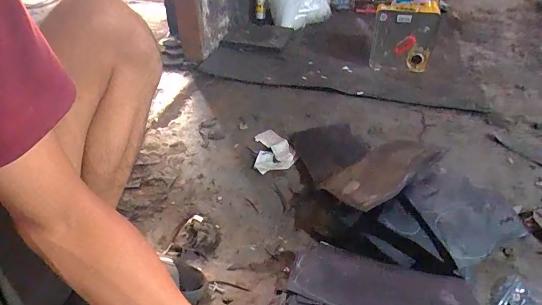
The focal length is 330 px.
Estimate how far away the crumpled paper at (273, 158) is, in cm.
99.3
